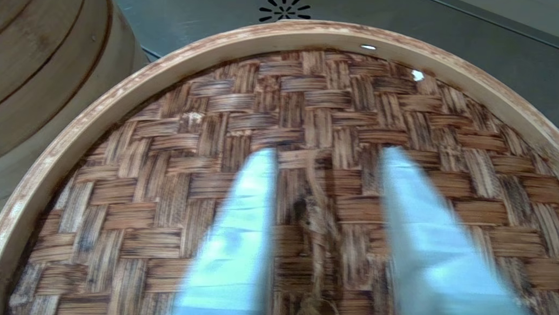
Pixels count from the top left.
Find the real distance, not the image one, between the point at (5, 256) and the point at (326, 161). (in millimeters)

roughly 147 millimeters

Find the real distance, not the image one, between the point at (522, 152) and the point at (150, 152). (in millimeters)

roughly 183 millimeters

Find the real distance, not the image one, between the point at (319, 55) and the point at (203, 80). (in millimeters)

roughly 68 millimeters

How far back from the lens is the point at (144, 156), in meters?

roughly 0.18 meters

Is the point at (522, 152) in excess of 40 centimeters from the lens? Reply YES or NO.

NO

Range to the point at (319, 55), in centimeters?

roughly 20 centimeters

